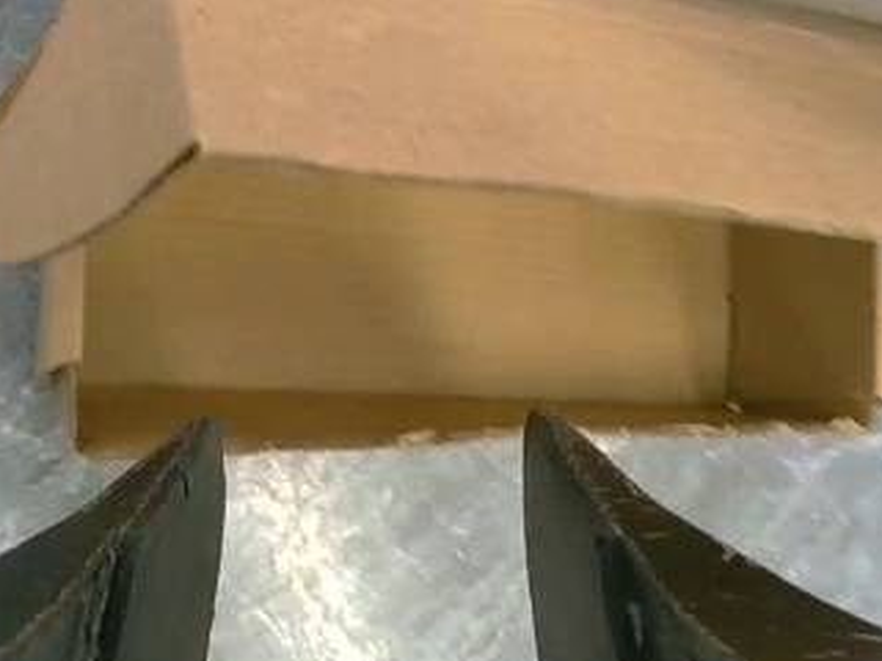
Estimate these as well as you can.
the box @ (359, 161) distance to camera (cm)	8.6
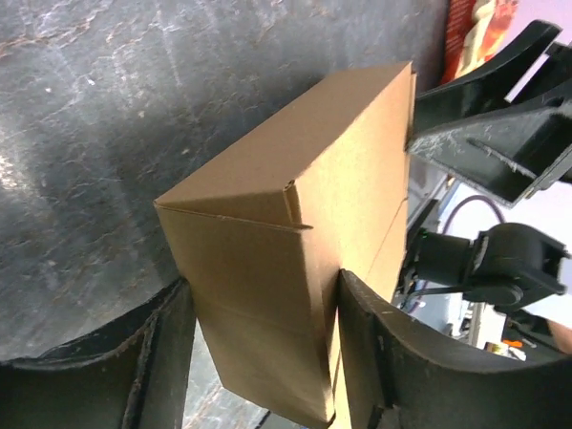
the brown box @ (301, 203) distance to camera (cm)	10.3
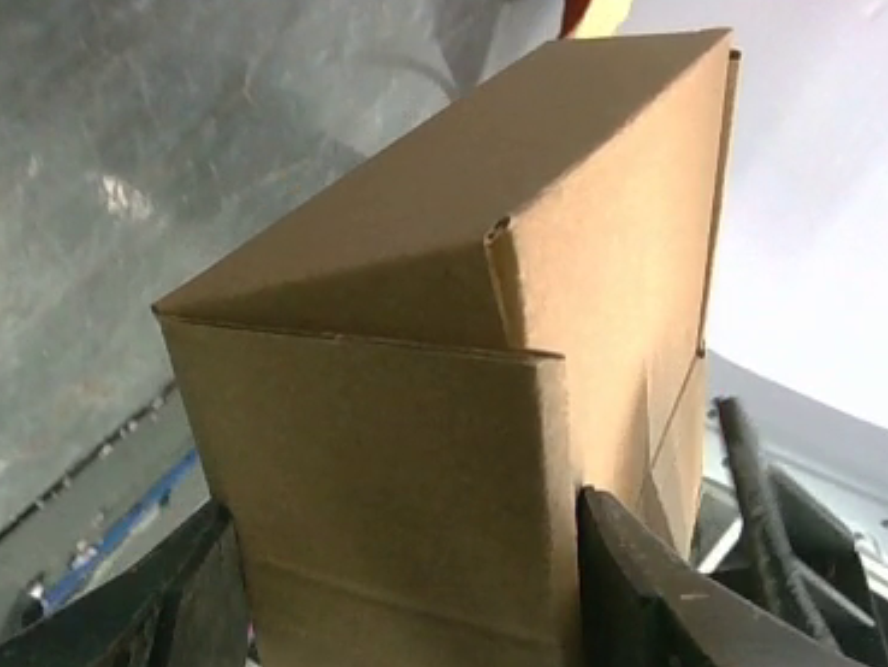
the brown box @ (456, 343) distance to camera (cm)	10.2
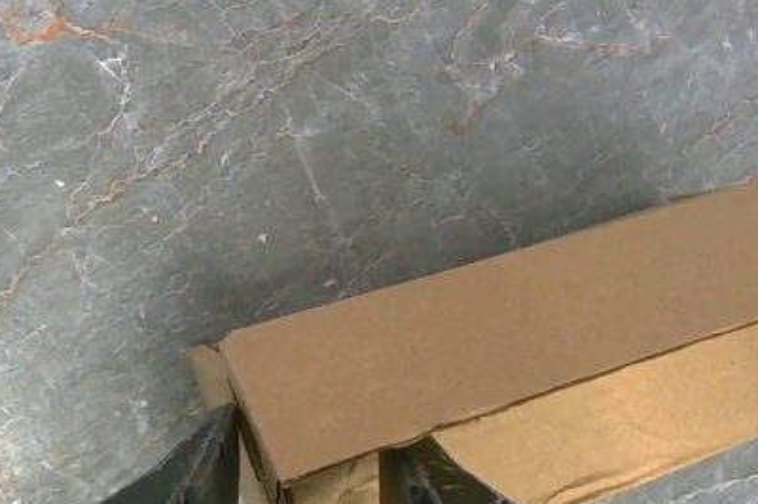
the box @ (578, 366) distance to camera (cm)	14.0
